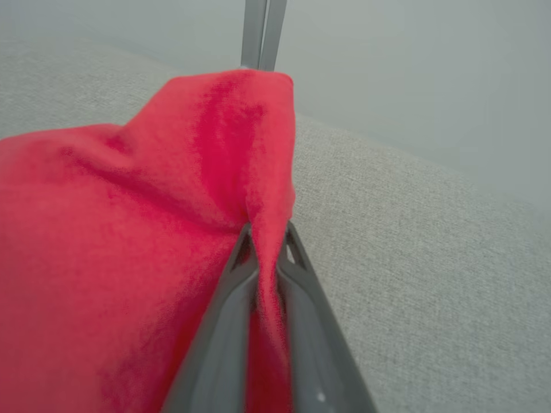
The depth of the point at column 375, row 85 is 53.5 centimetres.
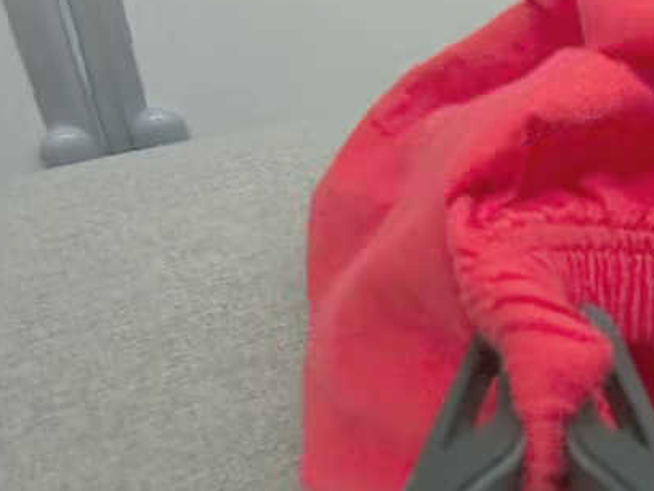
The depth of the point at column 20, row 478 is 20.4 centimetres.
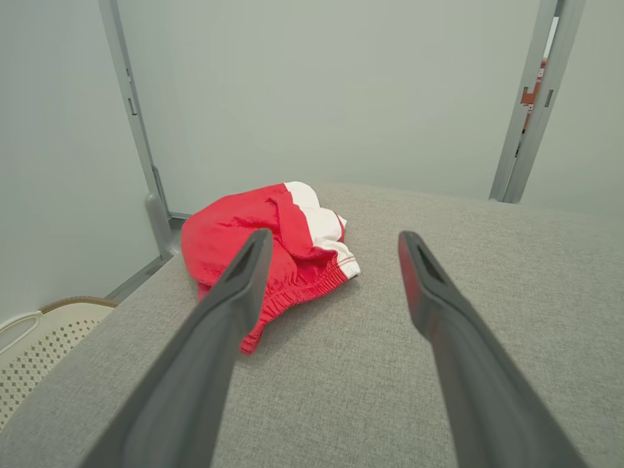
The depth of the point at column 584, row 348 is 22.9 centimetres.
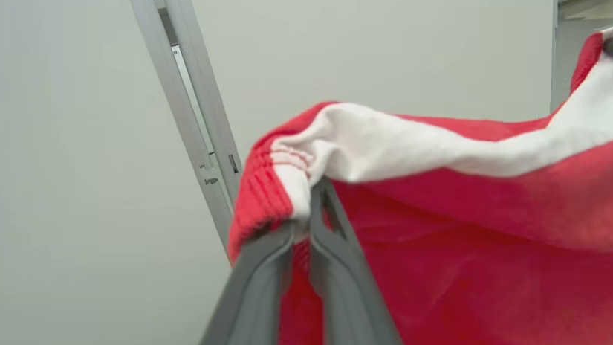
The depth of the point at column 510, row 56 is 92.1 centimetres.
